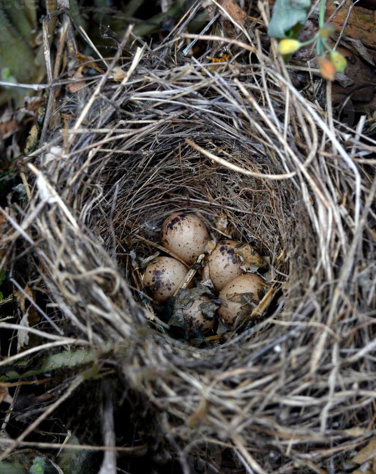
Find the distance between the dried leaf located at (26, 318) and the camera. approximately 34.2 cm
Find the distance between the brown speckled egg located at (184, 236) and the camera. approximately 40.4 cm
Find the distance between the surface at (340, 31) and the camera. approximately 39.5 cm
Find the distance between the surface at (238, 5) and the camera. approximately 38.1 cm
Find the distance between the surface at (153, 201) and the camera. approximately 41.5 cm
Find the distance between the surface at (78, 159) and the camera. approximately 34.6 cm
